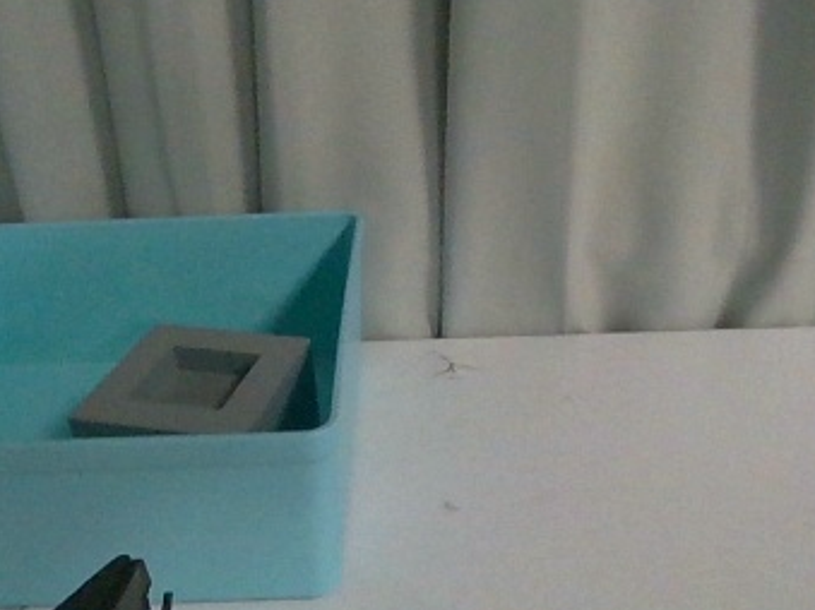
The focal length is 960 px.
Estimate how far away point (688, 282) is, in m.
0.645
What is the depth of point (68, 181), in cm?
59.0
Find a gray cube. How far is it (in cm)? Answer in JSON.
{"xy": [186, 380], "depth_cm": 48.9}
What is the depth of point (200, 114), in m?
0.561
